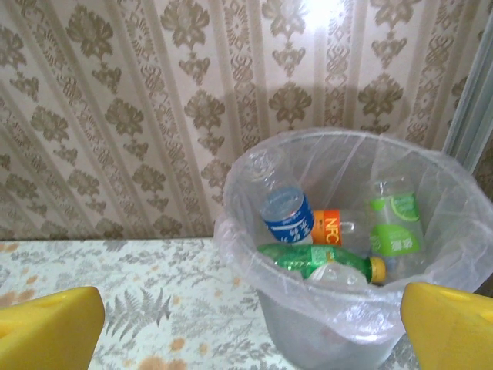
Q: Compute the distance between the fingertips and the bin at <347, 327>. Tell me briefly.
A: My estimate: 7.7 in.
